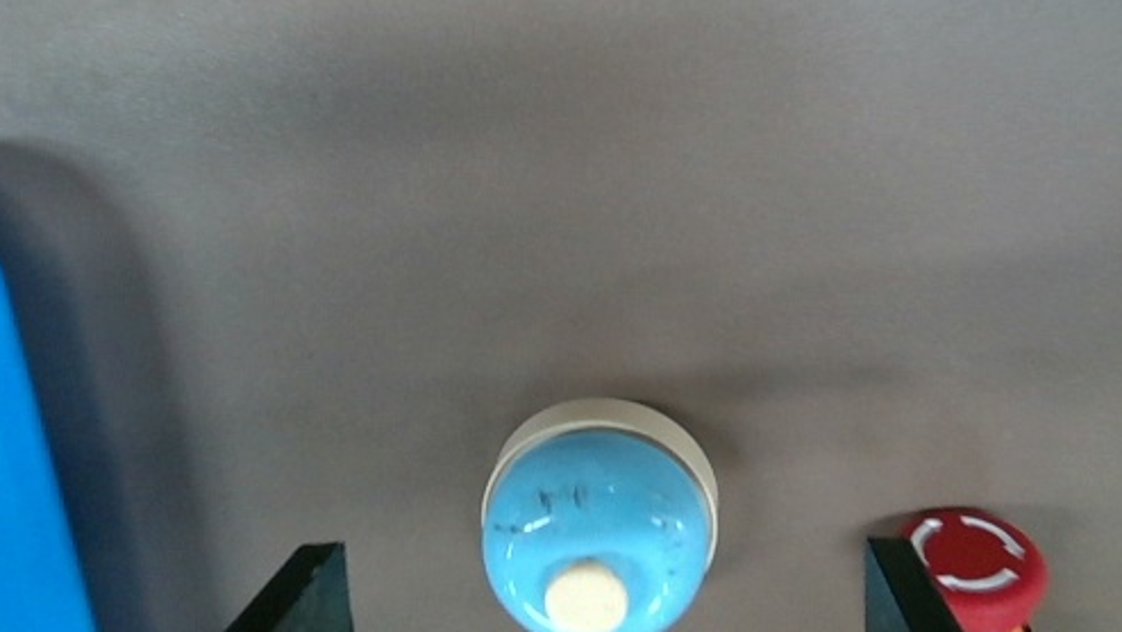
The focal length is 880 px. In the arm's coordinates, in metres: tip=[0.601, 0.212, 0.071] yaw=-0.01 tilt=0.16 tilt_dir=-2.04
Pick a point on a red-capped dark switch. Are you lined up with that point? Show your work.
Red-capped dark switch: at (984, 562)
Going straight down, the gripper lands at: (640, 383)
Offset right in the picture ≈ 0.089 m
Offset up in the picture ≈ -0.038 m
Picture right, in the arm's axes = (cos(yaw), sin(yaw)) = (cos(-0.01), sin(-0.01)) = (1.000, -0.010)
Picture up, in the arm's axes = (-sin(yaw), cos(yaw)) = (0.010, 1.000)
Move = offset right × picture right + offset up × picture up = 0.089 × (1.000, -0.010) + (-0.038) × (0.010, 1.000) = (0.089, -0.039) m
Target = tip + move = (0.601, 0.212) + (0.089, -0.039) = (0.690, 0.173) m
Length of the move = √(0.089² + (-0.039)²) = 0.097 m
Lined up (within 0.02 m)? 0.097 ≥ 0.02, so no
